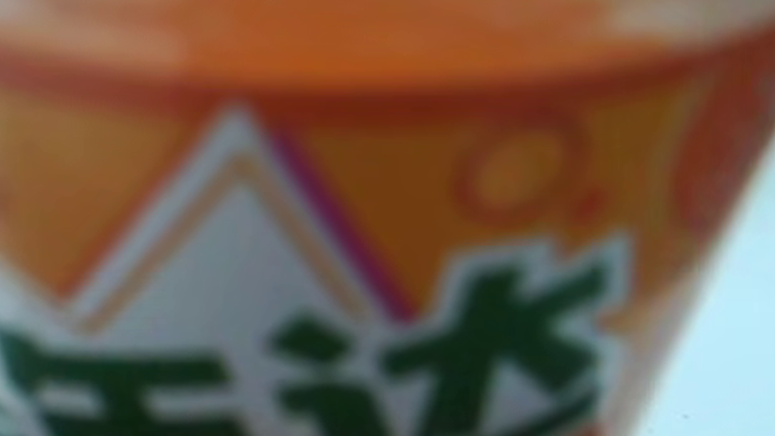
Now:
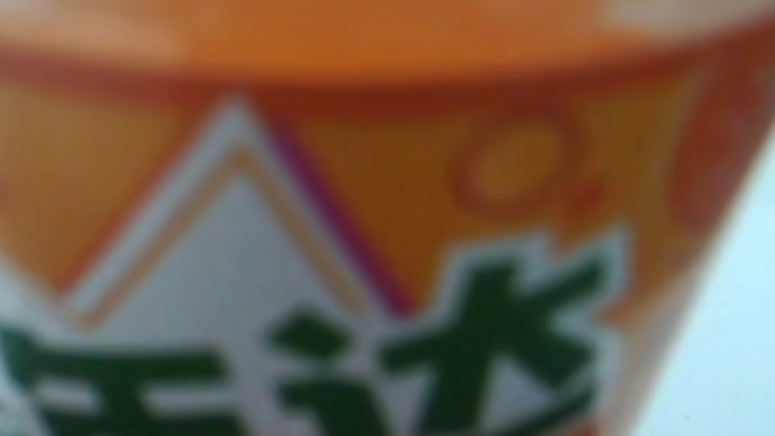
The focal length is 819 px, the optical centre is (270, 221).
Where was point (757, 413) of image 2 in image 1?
[757, 414]
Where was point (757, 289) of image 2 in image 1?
[757, 291]
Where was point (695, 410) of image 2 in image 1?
[696, 411]
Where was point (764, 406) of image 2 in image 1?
[764, 407]
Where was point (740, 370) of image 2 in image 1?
[740, 371]
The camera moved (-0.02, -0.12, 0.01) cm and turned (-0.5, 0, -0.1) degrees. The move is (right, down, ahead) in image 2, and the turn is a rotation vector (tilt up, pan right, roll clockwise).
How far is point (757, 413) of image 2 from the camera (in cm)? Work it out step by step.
Same point in image 1: (757, 414)
Lens distortion: small
Corrected for the turn = (757, 414) rotated by (0.5, 0, 0.1) degrees = (756, 407)
Shift in y = 407 - 413 = -6 px, too small to triangulate
Depth by eye ~ 20.1 cm
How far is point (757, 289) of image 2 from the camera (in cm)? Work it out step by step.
Same point in image 1: (757, 291)
Lens distortion: small
Corrected for the turn = (757, 291) rotated by (0.5, 0, 0.1) degrees = (757, 285)
Shift in y = 285 - 289 = -4 px, too small to triangulate
Depth by eye ~ 23.1 cm
